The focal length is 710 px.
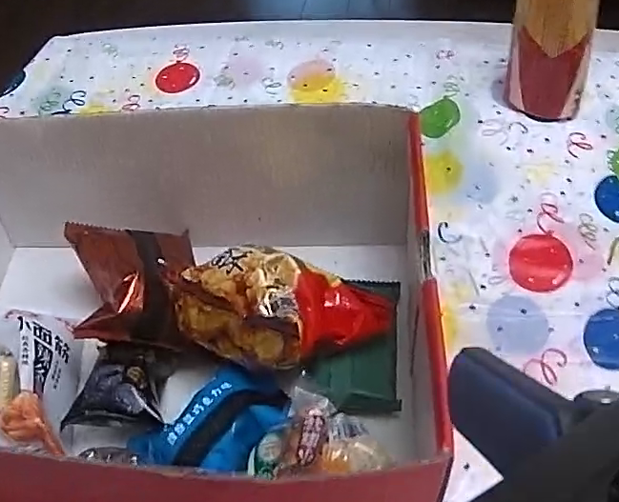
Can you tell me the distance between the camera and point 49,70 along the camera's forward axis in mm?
647

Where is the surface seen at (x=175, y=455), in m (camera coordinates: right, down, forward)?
(-0.064, 0.102, 0.338)

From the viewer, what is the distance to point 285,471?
0.326 metres

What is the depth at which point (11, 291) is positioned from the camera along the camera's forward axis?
453 millimetres

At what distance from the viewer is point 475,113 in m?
0.558

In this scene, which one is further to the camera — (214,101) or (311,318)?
(214,101)

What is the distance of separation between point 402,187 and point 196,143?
127 millimetres

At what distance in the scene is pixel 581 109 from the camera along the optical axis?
1.824ft

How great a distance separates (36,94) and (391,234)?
36.9cm

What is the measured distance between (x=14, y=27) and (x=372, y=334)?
2302mm

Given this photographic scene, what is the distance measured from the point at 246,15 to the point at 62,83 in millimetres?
1678

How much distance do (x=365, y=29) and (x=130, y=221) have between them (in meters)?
0.330

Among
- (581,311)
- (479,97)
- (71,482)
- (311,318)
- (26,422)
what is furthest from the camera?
(479,97)

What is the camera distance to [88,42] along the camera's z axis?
678 millimetres

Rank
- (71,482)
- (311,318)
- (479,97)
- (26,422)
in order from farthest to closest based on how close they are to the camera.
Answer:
1. (479,97)
2. (311,318)
3. (26,422)
4. (71,482)

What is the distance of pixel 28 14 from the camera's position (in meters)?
2.324

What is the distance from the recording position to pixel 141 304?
38.0 centimetres

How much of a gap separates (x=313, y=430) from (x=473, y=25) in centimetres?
47.5

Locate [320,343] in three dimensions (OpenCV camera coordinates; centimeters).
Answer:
(0.6, 4.9, 37.7)

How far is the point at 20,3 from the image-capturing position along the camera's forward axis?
7.848 feet

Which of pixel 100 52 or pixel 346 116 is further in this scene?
pixel 100 52

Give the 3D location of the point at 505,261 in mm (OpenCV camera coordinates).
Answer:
(128, 8, 451)

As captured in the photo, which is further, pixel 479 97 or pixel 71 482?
pixel 479 97
